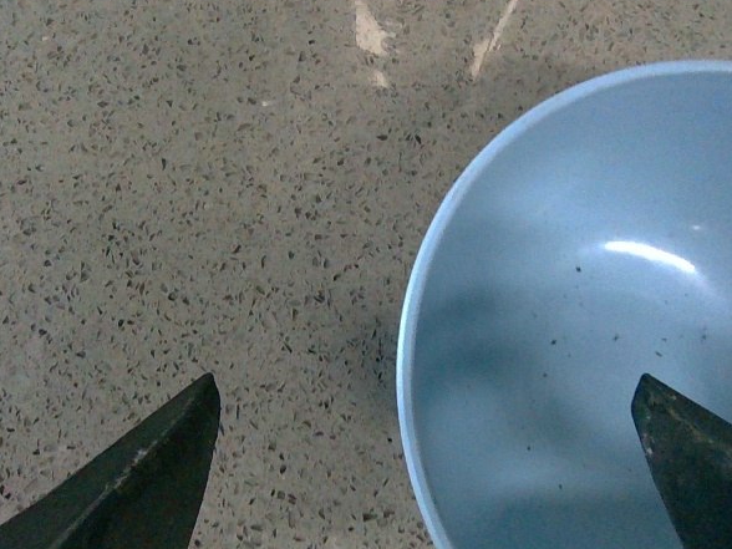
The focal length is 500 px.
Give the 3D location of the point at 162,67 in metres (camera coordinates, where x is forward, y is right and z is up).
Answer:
(0.168, -0.068, 0.069)

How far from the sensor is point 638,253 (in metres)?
0.15

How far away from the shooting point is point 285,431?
141 millimetres

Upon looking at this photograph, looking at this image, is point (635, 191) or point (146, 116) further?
point (146, 116)

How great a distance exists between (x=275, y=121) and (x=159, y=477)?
119mm

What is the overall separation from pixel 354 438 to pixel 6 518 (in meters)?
0.10

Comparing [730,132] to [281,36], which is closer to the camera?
[730,132]

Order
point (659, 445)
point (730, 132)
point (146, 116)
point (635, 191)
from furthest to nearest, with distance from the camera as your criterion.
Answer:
point (146, 116) > point (635, 191) > point (730, 132) > point (659, 445)

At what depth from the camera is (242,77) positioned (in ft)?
0.55

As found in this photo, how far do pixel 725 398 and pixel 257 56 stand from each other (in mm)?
182

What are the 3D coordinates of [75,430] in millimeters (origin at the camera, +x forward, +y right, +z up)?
(140, -83, -44)

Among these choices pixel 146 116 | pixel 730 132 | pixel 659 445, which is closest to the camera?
pixel 659 445

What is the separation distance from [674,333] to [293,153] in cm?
13.0

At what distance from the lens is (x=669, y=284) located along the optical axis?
0.15 metres

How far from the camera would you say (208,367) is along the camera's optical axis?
14.5cm

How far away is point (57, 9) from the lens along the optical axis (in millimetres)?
174

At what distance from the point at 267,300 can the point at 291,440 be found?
41mm

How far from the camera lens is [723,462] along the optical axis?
0.07m

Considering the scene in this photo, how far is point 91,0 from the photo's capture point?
175 mm

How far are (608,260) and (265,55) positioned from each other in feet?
0.42

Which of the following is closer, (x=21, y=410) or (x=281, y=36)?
(x=21, y=410)

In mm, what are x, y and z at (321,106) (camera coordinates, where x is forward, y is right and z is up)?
(165, -14, 55)

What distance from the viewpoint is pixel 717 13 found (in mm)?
175
